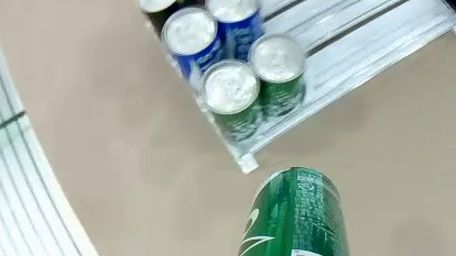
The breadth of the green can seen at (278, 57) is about 41 mm.
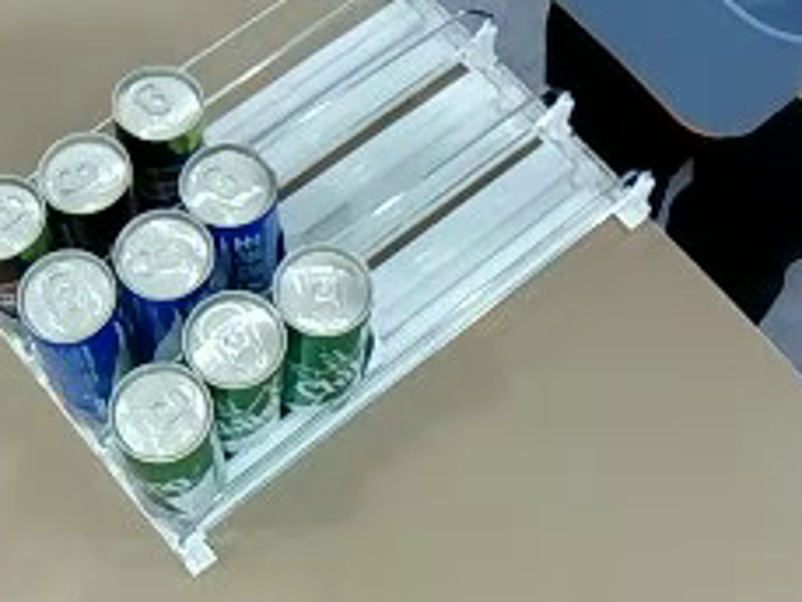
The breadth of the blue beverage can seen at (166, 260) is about 45 mm.
